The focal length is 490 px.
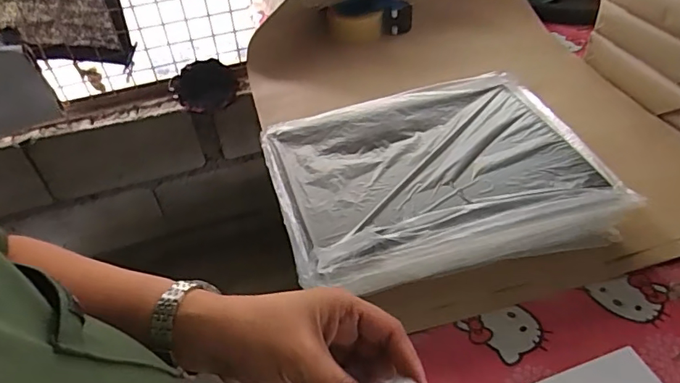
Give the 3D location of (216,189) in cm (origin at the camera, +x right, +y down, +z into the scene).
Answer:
(-35.3, -0.4, 139.3)

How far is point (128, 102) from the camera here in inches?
49.30

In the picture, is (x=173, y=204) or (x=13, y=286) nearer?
(x=13, y=286)

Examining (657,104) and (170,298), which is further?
(657,104)

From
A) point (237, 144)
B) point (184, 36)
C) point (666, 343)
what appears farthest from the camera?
point (237, 144)

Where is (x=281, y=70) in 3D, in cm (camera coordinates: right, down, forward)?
(-11.2, -22.8, 92.5)

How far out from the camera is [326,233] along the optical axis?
56.5cm

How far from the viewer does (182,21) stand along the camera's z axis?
3.905 ft

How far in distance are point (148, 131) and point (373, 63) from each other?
658 millimetres

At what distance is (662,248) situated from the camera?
59.2cm

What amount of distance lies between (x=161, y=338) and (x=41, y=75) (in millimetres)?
1061

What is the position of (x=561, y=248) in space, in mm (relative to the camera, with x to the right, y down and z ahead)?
(275, 70, 606)

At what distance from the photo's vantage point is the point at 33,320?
21.8 cm

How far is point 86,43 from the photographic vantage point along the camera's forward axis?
3.783ft

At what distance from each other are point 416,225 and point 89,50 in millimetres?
990

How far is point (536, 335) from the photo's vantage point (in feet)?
1.722

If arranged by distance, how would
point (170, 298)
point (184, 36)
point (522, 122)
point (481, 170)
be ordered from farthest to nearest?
point (184, 36) > point (522, 122) > point (481, 170) > point (170, 298)

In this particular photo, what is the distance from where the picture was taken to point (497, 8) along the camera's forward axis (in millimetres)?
1051

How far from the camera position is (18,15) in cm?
107.8

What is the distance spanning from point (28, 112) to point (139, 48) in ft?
0.972

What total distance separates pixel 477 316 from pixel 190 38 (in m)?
1.000

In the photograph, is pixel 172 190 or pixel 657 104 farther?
pixel 172 190

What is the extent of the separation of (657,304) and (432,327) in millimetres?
254
